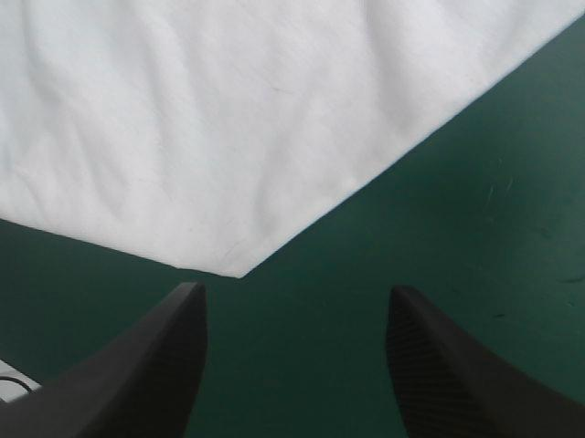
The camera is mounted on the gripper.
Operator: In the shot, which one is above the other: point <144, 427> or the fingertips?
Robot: The fingertips appear above point <144, 427> in the shot.
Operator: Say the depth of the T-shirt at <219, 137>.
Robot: The T-shirt at <219, 137> sits about 216 millimeters away.
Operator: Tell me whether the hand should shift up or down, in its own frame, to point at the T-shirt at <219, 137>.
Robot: It's up.
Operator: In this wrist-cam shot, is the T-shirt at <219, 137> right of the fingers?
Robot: no
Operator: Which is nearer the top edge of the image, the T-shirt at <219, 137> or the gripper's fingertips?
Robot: The T-shirt at <219, 137> is nearer the top of the image than the gripper's fingertips.
